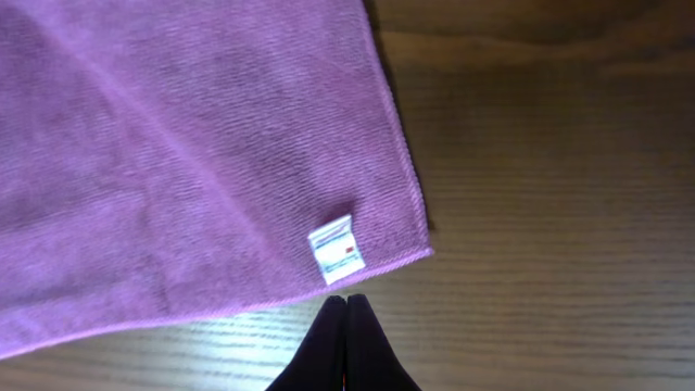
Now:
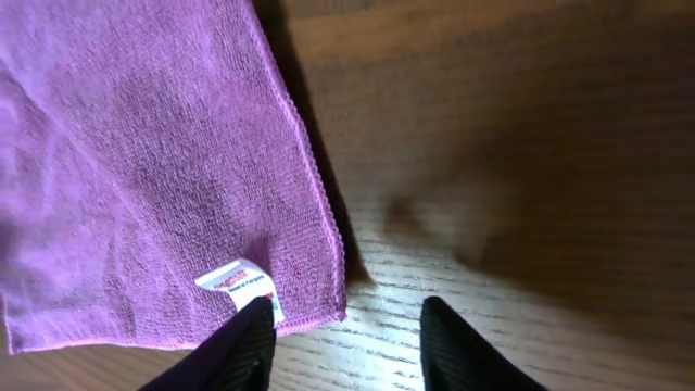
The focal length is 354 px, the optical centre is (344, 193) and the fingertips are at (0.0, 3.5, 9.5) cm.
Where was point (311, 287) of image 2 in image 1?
[391, 236]
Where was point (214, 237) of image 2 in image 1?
[305, 201]
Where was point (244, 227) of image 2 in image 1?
[328, 193]
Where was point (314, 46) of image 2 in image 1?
[401, 54]
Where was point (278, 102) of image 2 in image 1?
[381, 92]
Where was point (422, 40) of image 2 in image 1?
[482, 64]
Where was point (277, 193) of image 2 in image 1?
[365, 164]
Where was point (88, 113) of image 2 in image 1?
[185, 78]
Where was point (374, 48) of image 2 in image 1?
[448, 63]
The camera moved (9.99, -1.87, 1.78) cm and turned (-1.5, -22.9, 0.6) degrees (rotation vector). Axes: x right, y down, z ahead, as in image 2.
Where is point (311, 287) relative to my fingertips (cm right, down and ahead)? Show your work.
Match in image 1: (391, 236)
Lens distortion: small
Without the rotation = (391, 236) rotated by (1.5, 22.9, -0.6) degrees = (552, 231)
Disparity in x = 552 - 311 = 241 px
Pixels from centre = 552 - 344 = 208 px
Depth = (focal length · move right - pixels from centre · move ahead) / disparity = (354 · 9.99 - 208 · 1.78) / 241 = (3536.46 - 370.24) / 241 = 3166.22 / 241 = 13.1 cm
Right of the camera = (x - centre x) · depth / focal length = (311 - 344) · 13.1 / 354 = -1.2 cm
Down from the camera = (y - centre y) · depth / focal length = (287 - 193) · 13.1 / 354 = 3.5 cm
From the fingertips = (right, down, depth) - fingertips = (-1.2, 3.5, 13.1) - (0.0, 3.5, 9.5) = (-1.2, 0.0, 3.6) cm
Between the fingers? no
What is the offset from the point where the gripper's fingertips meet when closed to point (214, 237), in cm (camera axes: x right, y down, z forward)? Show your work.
Match in image 1: (305, 201)
Lens distortion: small
Without the rotation = (305, 201) rotated by (1.5, 22.9, -0.6) degrees = (450, 191)
Disparity in x = 450 - 214 = 236 px
Pixels from centre = 450 - 344 = 106 px
Depth = (focal length · move right - pixels from centre · move ahead) / disparity = (354 · 9.99 - 106 · 1.78) / 236 = (3536.46 - 188.68) / 236 = 3347.78 / 236 = 14.2 cm
Right of the camera = (x - centre x) · depth / focal length = (214 - 344) · 14.2 / 354 = -5.2 cm
Down from the camera = (y - centre y) · depth / focal length = (237 - 193) · 14.2 / 354 = 1.8 cm
From the fingertips = (right, down, depth) - fingertips = (-5.2, 1.8, 14.2) - (0.0, 3.5, 9.5) = (-5.2, -1.7, 4.7) cm
Between the fingers? no
